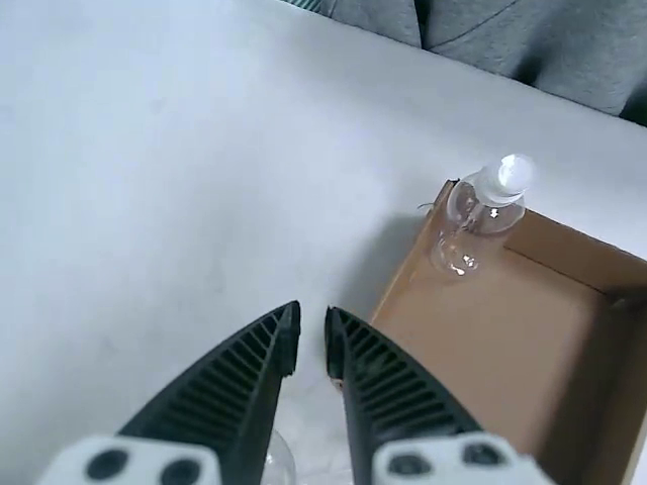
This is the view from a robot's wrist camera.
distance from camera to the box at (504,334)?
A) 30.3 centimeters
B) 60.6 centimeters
A
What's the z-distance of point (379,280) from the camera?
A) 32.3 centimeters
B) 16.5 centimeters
A
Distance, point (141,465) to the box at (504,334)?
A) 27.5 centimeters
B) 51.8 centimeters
A
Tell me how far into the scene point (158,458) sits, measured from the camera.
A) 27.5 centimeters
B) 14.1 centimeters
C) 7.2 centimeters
C
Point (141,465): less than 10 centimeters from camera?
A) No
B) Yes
B
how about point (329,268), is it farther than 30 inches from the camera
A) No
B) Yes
A
